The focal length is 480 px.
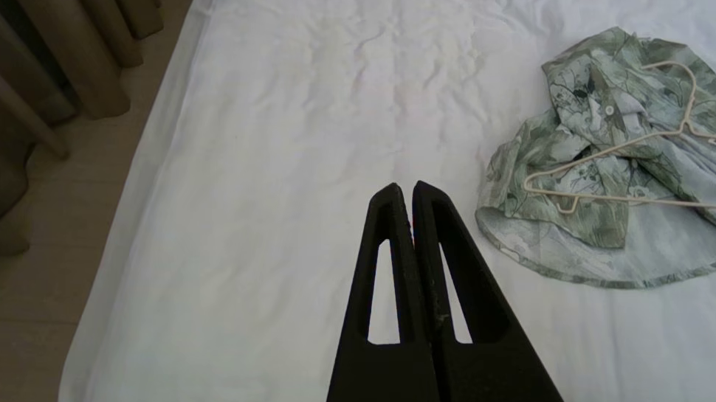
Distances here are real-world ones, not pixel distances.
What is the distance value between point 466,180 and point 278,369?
0.331 m

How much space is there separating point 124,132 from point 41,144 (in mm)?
233

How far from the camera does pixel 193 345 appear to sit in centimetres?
50.4

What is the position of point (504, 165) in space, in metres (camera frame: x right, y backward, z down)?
(0.184, -0.600, -0.044)

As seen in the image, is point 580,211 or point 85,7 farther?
point 85,7

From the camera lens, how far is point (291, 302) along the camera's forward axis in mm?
532

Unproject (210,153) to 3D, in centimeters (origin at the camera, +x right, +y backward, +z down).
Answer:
(-19.9, -64.2, -6.2)

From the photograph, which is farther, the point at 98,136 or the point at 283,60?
the point at 98,136

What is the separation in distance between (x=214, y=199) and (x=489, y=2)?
1.904ft

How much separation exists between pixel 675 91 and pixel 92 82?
4.607ft

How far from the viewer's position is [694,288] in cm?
53.7

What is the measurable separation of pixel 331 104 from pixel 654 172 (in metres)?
0.440

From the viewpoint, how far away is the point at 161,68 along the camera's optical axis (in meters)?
1.614

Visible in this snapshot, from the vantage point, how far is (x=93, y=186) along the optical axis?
4.405 feet

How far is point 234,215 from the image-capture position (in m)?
0.594

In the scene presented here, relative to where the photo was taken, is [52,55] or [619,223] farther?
[52,55]

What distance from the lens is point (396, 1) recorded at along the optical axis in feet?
2.715

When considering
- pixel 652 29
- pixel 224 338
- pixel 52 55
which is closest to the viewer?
pixel 224 338

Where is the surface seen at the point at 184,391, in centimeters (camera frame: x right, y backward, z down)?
(-17.7, -47.6, 19.4)

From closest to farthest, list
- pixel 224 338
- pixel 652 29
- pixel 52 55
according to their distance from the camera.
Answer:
1. pixel 224 338
2. pixel 652 29
3. pixel 52 55

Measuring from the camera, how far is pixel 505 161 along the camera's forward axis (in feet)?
1.979

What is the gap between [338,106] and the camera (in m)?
0.689

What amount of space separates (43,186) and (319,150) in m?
1.091
